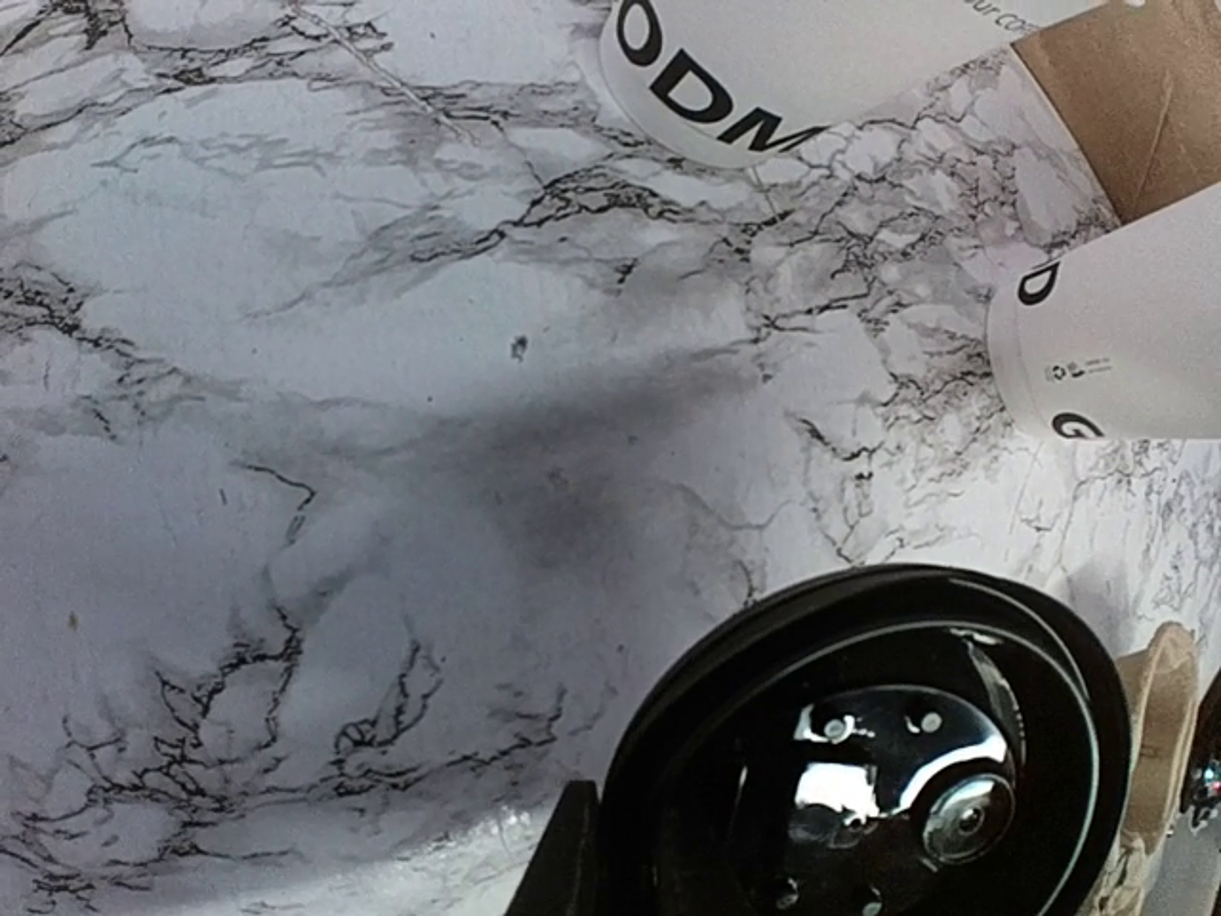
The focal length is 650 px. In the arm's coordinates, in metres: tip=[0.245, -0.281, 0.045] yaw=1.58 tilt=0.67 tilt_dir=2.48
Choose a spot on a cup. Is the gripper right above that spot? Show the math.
Cup: pixel (731, 81)
Spot straight below the gripper: (550, 739)
Offset right in the picture ≈ 0.028 m
Offset up in the picture ≈ 0.137 m
Picture right, in the arm's axes = (cos(yaw), sin(yaw)) = (cos(1.58), sin(1.58)) = (-0.009, 1.000)
Picture up, in the arm's axes = (-sin(yaw), cos(yaw)) = (-1.000, -0.009)
Move = offset right × picture right + offset up × picture up = 0.028 × (-0.009, 1.000) + 0.137 × (-1.000, -0.009) = (-0.137, 0.027) m
Goal = tip + move = (0.245, -0.281) + (-0.137, 0.027) = (0.108, -0.254) m
Length of the move = √((-0.137)² + 0.027²) = 0.140 m
Lined up (within 0.02 m)? 0.140 ≥ 0.02, so no
